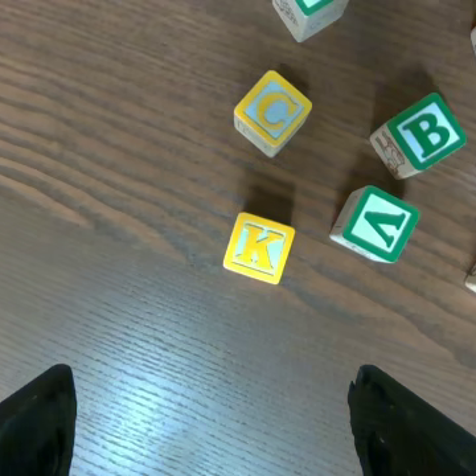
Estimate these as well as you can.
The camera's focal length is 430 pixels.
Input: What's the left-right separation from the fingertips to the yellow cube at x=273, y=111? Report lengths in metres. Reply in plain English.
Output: Seen from the wrist camera, the yellow cube at x=273, y=111 is offset from the fingertips by 0.033 m to the right.
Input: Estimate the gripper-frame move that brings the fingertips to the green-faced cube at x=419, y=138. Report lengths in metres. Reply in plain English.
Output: Using the gripper's own axes, the move from the fingertips to the green-faced cube at x=419, y=138 is 0.105 m to the right, 0.023 m up and 0.143 m forward.
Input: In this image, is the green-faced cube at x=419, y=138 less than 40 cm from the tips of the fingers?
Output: yes
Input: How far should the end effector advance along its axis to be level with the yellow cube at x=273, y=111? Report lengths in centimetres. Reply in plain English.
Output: Along the tool axis, the yellow cube at x=273, y=111 sits beyond the tool tip by 15.4 cm.
